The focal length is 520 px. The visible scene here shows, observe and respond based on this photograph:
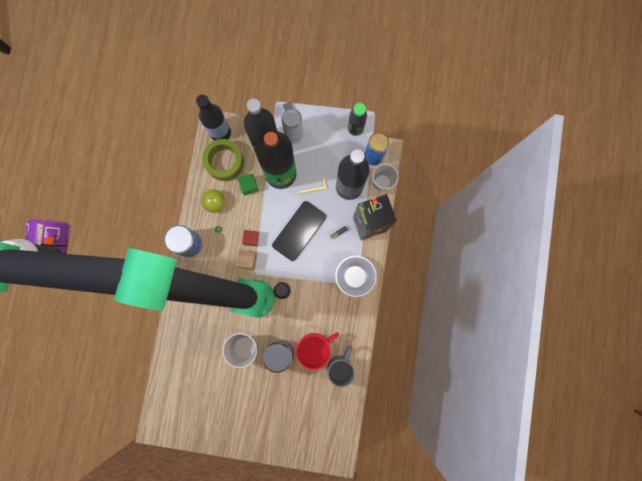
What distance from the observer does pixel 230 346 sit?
1.353 metres

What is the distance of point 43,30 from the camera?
241.7 cm

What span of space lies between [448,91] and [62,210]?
182.7cm

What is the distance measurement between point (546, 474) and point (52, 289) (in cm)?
226.1

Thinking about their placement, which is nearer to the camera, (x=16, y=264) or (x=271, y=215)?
(x=16, y=264)

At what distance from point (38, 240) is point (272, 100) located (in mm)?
1453

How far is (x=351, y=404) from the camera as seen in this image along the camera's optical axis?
1.374 meters

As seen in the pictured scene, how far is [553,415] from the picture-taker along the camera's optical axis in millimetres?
2221

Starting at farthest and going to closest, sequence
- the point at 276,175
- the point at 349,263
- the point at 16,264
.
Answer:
1. the point at 349,263
2. the point at 276,175
3. the point at 16,264

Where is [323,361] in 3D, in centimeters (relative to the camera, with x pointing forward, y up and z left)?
(138.0, -32.0, -0.7)

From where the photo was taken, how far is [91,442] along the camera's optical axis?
7.208 feet

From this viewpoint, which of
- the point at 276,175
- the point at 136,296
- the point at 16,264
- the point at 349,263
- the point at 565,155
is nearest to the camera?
the point at 136,296

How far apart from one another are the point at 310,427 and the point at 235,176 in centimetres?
70.3

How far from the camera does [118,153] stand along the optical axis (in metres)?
2.349

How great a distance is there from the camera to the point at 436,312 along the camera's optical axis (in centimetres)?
201.5

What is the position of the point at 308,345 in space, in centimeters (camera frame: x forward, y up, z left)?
(138.7, -28.1, 3.3)

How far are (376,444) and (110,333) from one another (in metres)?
1.238

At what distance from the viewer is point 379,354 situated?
7.375 ft

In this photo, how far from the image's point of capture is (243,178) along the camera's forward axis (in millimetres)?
1402

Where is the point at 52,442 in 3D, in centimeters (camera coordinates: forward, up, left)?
(219.6, -85.2, 113.3)

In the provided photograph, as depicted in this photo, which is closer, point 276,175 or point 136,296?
point 136,296

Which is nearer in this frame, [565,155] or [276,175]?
[276,175]

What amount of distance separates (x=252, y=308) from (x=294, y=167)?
0.376 metres
